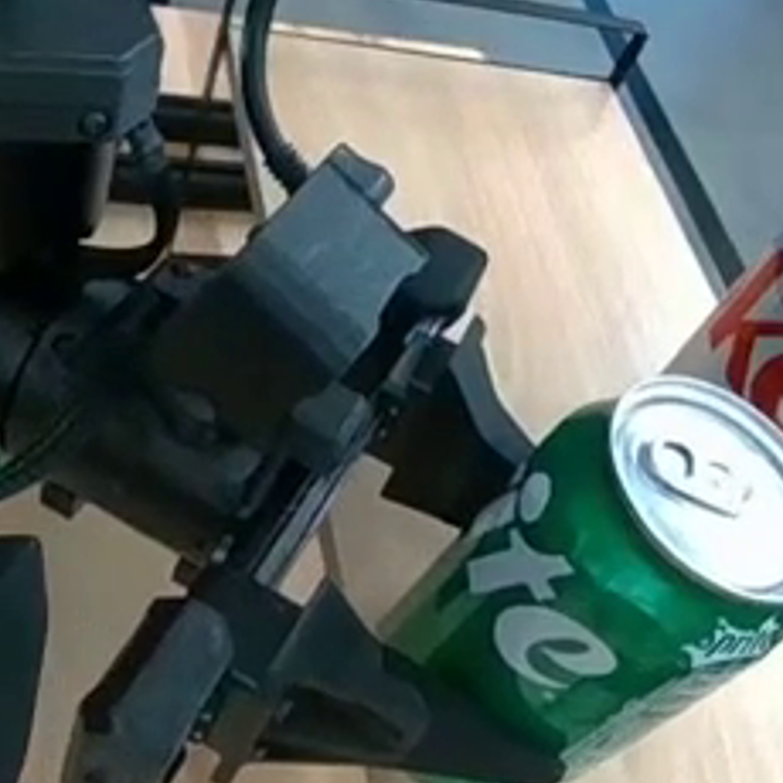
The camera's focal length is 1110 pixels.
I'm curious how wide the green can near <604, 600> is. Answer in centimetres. About 5.9 centimeters.
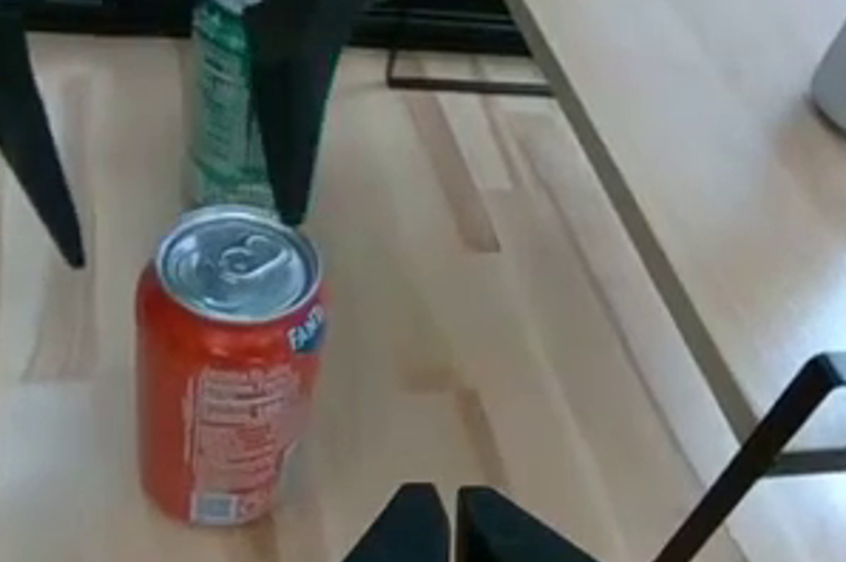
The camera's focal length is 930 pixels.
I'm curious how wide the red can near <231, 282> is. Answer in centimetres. About 6.0 centimeters.
